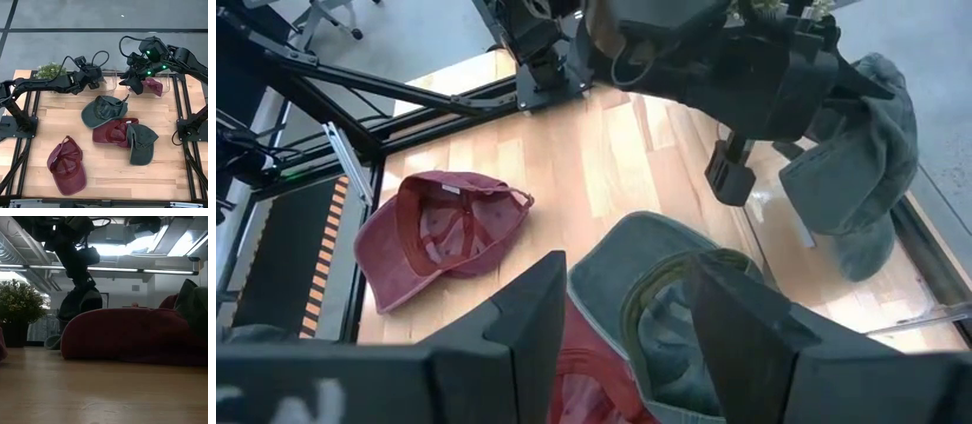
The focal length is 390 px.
1. what correction lines the end effector up with the green hat at pixel (855, 140)? horizontal and vertical
Use centimetres. Round it. Format: JSON Use signs: + is right and up.
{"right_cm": 18, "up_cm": 1}
2. Looking down the gripper's axis, how far ahead of the tips is the green hat at pixel (855, 140)? Use centimetres. Round it. Format: JSON
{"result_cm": 18}
